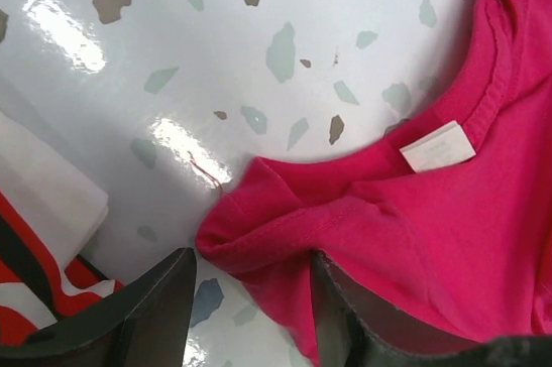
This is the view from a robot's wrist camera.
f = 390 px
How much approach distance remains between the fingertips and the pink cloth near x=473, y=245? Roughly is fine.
4cm
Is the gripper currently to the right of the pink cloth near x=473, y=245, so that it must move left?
no
